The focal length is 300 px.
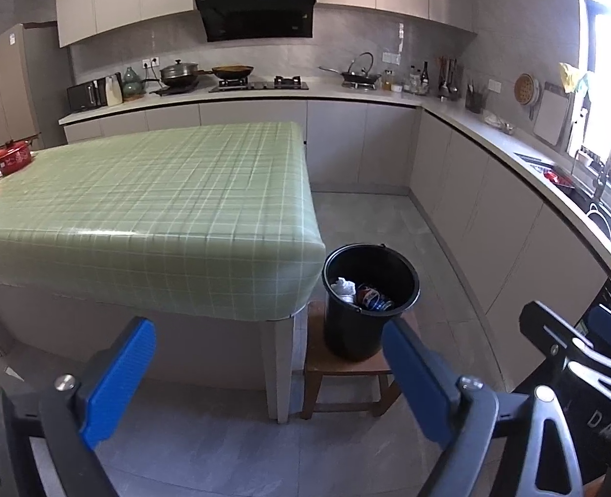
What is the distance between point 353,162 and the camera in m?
2.165

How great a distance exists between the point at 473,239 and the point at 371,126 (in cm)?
108.3

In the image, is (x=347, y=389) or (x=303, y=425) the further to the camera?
(x=347, y=389)

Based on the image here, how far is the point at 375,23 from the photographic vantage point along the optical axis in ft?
6.249

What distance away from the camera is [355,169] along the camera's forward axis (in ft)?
7.248

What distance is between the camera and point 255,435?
3.074 feet

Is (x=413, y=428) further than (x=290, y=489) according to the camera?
Yes

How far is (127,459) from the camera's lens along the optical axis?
75.5 cm

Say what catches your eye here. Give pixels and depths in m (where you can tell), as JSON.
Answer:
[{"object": "small wooden stool", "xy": [344, 368], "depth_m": 0.752}, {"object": "black bucket", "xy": [350, 334], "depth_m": 0.677}, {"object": "red pot", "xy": [13, 158]}, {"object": "table", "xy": [153, 188], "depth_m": 0.565}]

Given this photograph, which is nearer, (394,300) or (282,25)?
(394,300)

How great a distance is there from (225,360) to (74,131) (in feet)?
7.563

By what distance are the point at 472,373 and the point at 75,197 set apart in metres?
1.627

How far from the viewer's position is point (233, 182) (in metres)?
0.590

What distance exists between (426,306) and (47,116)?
311.2 centimetres

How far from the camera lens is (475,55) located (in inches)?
68.70

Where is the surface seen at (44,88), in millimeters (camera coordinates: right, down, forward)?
(-2132, -1350, 1470)

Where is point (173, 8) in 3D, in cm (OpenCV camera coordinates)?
(-88.6, -174.9, 146.7)

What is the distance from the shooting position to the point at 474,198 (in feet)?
4.581
